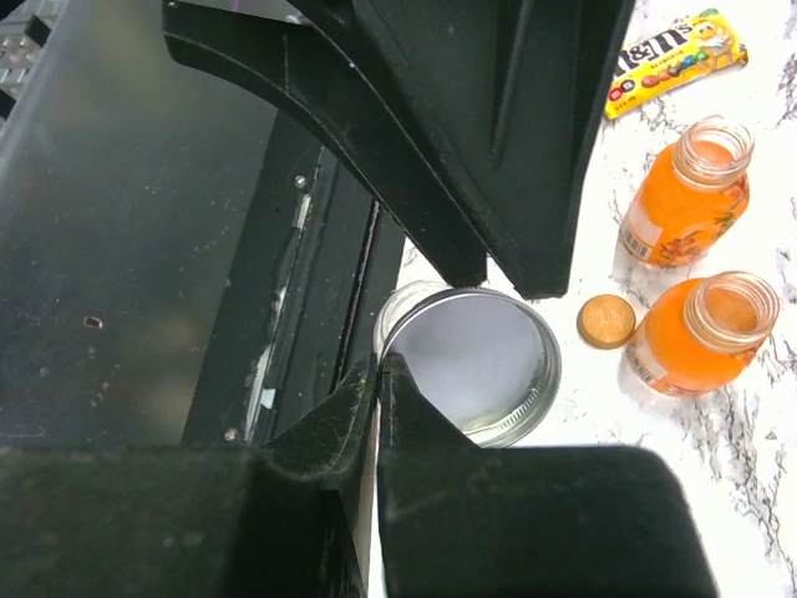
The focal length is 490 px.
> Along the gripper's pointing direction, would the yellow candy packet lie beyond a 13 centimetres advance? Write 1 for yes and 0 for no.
1
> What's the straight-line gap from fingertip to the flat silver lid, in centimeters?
2.8 centimetres
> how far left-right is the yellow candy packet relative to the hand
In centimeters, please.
Right: 23.4 centimetres
